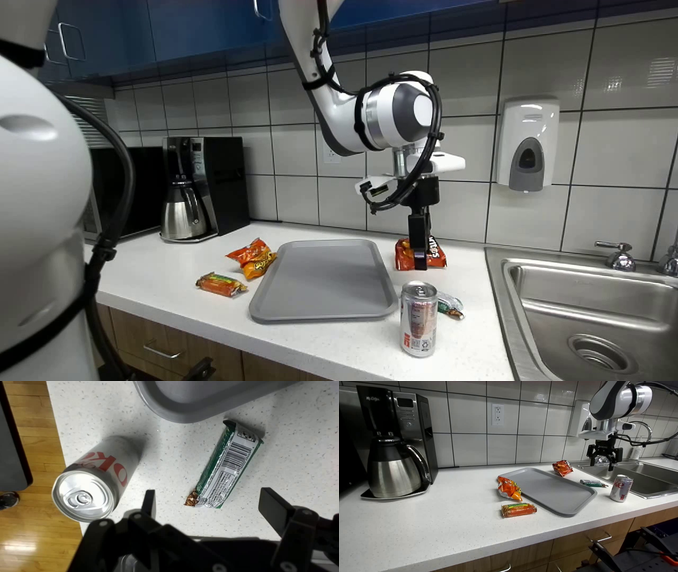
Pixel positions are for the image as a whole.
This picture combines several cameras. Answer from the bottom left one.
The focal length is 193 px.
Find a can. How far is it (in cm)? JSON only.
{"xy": [99, 478], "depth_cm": 15.9}
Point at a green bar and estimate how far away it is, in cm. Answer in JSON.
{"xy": [224, 469], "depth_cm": 23.9}
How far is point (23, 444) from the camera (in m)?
1.238
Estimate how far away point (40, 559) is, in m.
1.752
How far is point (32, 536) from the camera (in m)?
1.616
